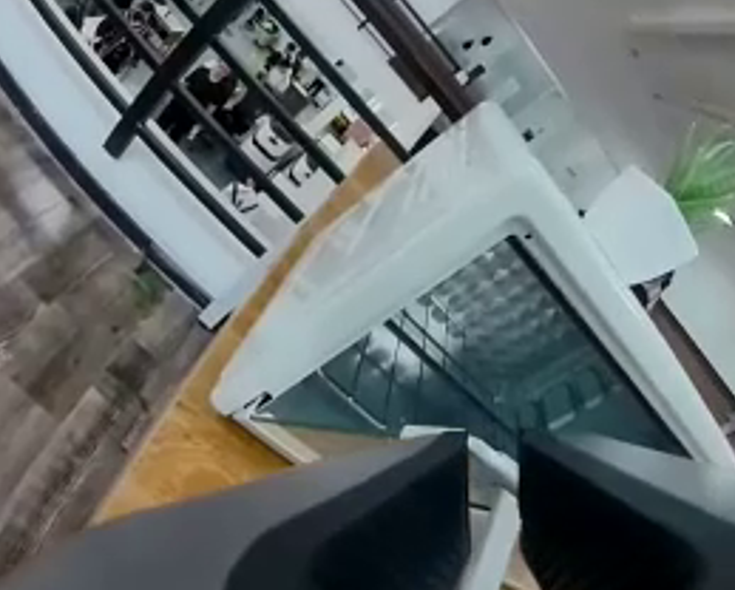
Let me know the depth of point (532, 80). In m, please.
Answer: 5.419 meters.
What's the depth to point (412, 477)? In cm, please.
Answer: 8.7 centimeters.
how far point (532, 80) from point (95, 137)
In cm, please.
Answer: 588.5 centimeters.
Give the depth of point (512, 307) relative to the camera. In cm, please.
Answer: 50.7 centimeters.
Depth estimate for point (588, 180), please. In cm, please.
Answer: 577.8 centimeters.
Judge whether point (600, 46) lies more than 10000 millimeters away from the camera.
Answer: No.
